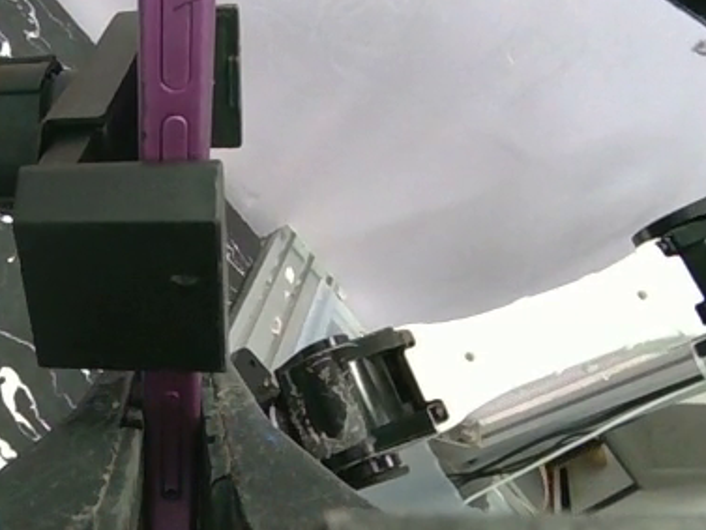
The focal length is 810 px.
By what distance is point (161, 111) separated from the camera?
3.38 inches

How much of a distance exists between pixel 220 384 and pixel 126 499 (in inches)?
1.60

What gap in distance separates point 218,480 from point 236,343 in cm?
55.1

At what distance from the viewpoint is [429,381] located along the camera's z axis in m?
0.491

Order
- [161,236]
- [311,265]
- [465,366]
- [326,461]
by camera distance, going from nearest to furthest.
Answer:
[161,236]
[326,461]
[465,366]
[311,265]

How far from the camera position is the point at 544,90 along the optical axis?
0.689 metres

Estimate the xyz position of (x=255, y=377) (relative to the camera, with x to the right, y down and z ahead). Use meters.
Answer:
(-0.073, 0.084, 0.603)

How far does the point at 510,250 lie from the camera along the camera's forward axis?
760mm

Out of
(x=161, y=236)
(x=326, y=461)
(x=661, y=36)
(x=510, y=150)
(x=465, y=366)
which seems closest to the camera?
(x=161, y=236)

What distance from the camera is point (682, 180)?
2.341ft

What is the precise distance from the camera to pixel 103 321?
0.300 feet

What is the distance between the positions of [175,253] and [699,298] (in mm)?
516

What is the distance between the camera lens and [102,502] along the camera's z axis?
0.077m

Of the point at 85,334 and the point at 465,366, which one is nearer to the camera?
the point at 85,334

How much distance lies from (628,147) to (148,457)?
658 millimetres

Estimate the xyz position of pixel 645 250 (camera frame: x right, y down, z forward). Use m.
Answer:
(0.178, -0.009, 0.551)

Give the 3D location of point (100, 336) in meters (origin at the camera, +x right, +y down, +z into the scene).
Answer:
(-0.030, 0.008, 0.093)

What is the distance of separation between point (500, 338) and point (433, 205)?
0.259 metres

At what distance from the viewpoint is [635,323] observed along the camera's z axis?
53.2 centimetres

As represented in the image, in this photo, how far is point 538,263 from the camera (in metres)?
0.762

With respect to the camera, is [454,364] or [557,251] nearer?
[454,364]

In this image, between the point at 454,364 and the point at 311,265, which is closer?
the point at 454,364

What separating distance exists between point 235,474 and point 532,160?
2.163 ft
